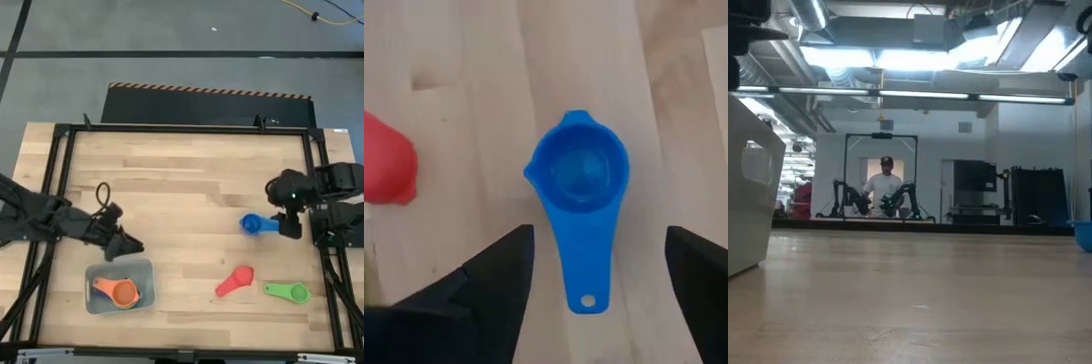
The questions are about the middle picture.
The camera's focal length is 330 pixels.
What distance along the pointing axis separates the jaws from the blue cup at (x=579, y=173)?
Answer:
0.106 m
